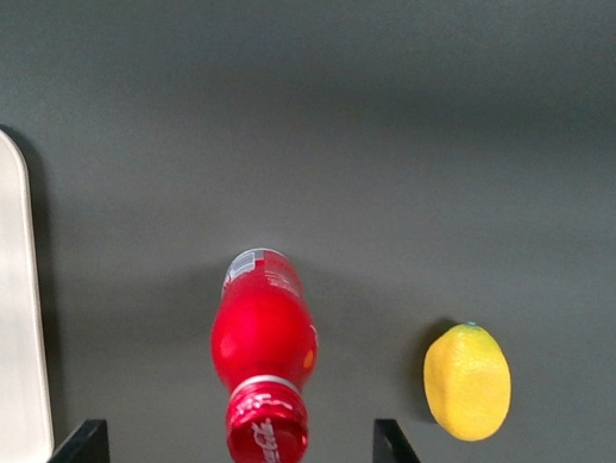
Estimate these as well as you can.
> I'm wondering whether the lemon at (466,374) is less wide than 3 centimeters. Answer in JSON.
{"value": false}
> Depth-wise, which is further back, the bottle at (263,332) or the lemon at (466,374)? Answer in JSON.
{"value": "lemon"}
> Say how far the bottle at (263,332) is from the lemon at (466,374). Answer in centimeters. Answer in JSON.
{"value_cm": 18.2}
